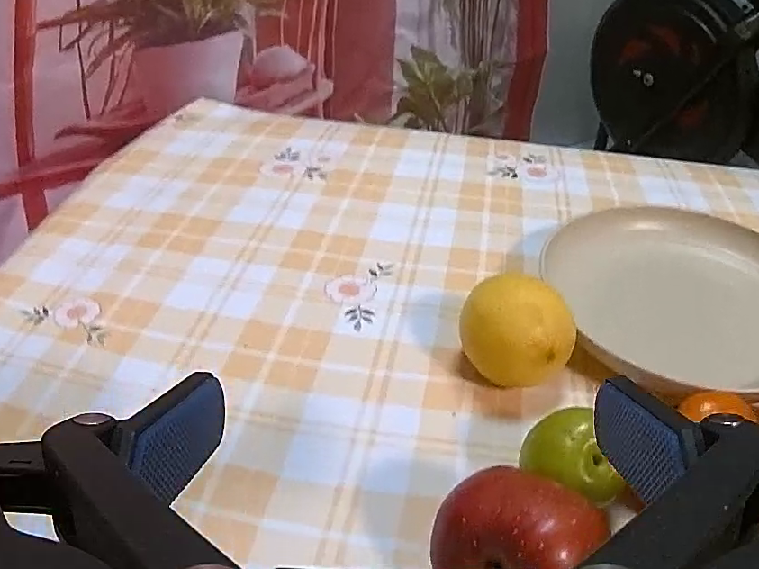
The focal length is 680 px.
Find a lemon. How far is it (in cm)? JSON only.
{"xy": [518, 328], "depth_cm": 30.9}
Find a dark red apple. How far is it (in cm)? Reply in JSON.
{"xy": [508, 519], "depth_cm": 20.0}
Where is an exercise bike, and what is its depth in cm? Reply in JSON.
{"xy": [678, 87], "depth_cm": 144.3}
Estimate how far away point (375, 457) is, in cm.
29.3
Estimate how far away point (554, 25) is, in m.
1.654
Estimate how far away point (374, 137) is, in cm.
61.7
